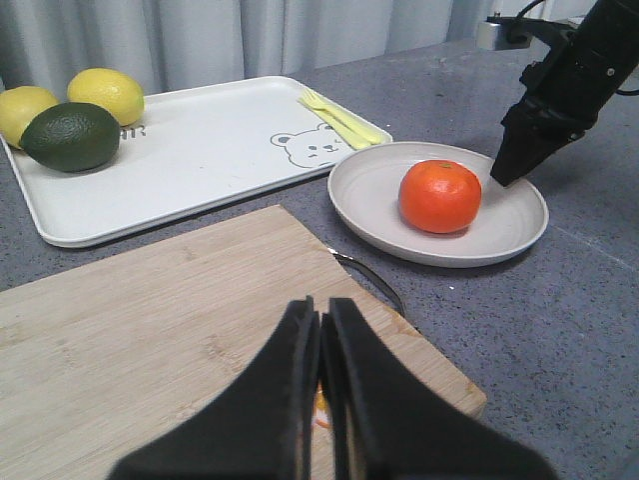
Left/right direction to push the plate @ (511, 220) to the cutting board @ (121, 344): left.
The orange @ (440, 192) sits, compared with the cutting board @ (121, 344), to the right in the photo.
the depth move for the cutting board @ (121, 344) to reach the plate @ (511, 220), relative to the camera, is farther
Toward the plate @ (511, 220), the cutting board @ (121, 344) must move in the image in this vertical direction: up.
the on-screen vertical direction for getting the cutting board @ (121, 344) to the orange @ (440, 192) is up
